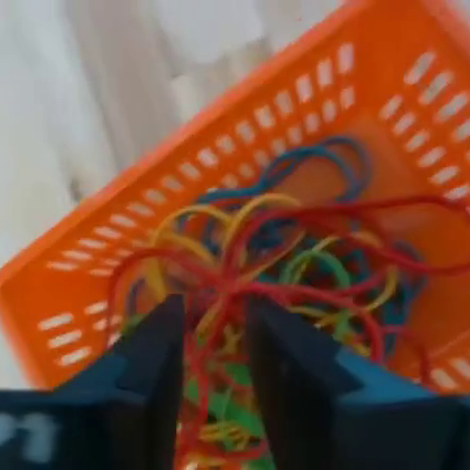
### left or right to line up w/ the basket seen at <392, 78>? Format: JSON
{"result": "right"}

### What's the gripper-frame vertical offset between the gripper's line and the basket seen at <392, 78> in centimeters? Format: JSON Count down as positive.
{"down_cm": -5.8}

